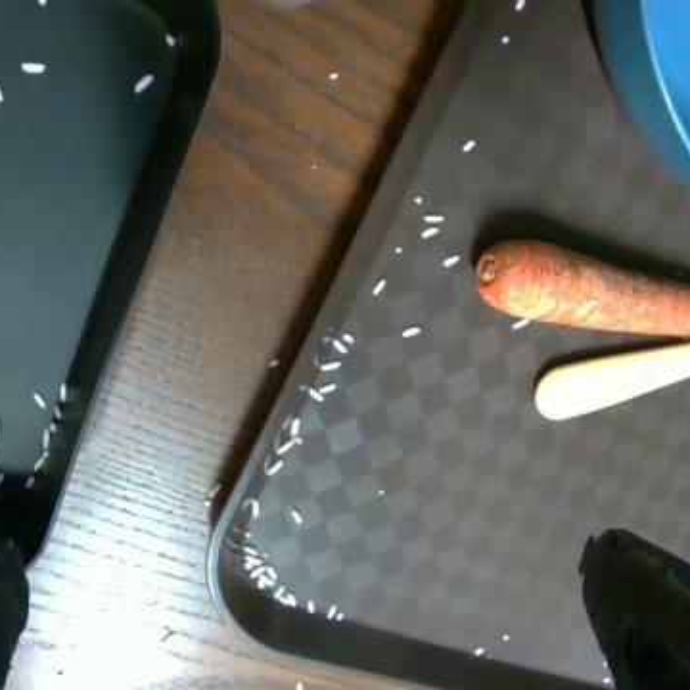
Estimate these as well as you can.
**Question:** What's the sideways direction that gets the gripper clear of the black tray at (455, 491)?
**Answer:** Left.

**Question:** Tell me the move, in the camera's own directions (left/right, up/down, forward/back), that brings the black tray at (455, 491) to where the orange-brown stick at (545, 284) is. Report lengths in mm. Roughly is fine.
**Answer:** 18 mm right; 79 mm up; 48 mm back.

